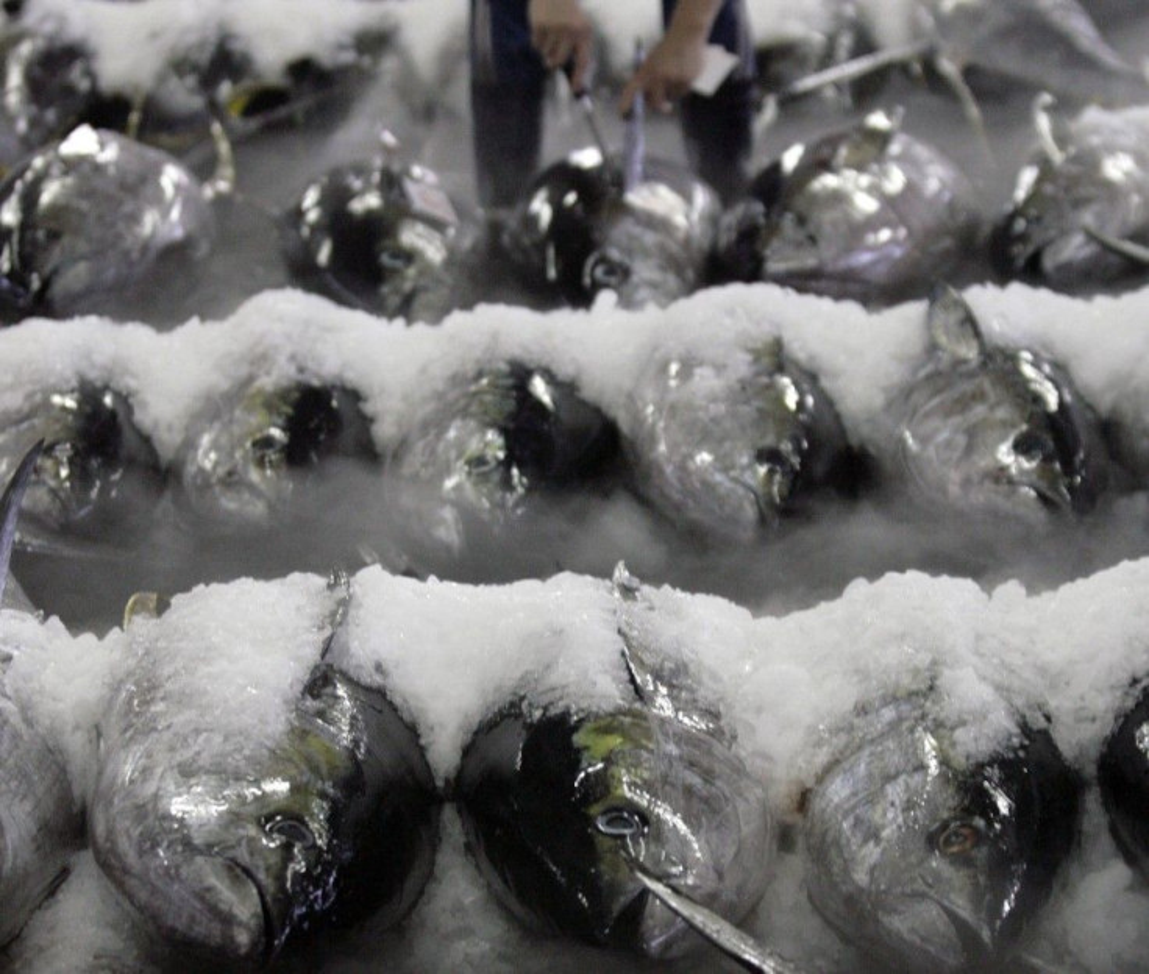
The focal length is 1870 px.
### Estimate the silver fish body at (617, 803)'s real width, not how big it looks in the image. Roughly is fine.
The span of the silver fish body at (617, 803) from edge to edge is 34 cm.

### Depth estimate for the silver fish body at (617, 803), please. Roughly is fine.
The silver fish body at (617, 803) has a depth from the camera of 216 cm.

